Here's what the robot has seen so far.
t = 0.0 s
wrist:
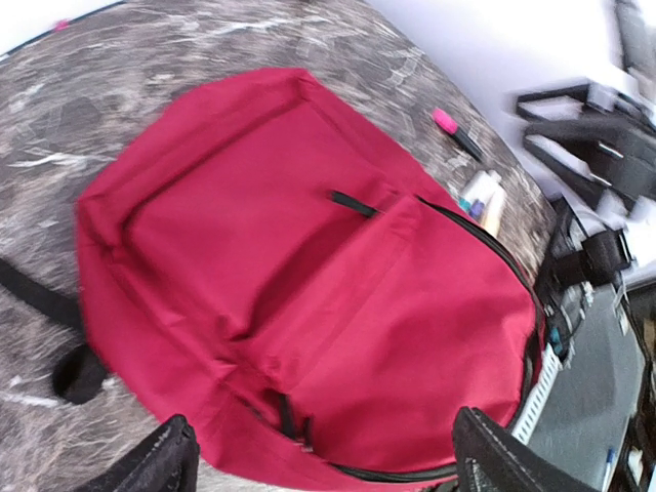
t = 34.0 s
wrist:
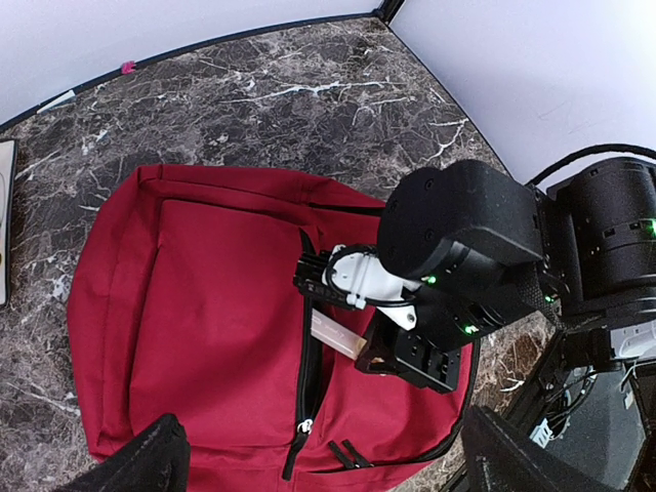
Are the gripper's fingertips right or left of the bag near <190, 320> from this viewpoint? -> right
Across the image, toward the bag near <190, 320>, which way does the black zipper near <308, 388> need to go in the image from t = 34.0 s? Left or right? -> left
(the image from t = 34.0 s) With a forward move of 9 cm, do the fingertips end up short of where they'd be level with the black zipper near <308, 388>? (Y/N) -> Y
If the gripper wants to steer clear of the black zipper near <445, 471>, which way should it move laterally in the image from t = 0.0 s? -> left
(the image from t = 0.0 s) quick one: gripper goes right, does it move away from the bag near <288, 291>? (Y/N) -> Y
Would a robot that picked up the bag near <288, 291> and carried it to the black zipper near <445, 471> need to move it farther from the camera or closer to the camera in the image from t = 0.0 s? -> closer
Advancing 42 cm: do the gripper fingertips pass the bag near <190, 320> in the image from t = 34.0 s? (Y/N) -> Y
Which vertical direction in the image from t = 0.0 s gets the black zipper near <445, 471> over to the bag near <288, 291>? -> up
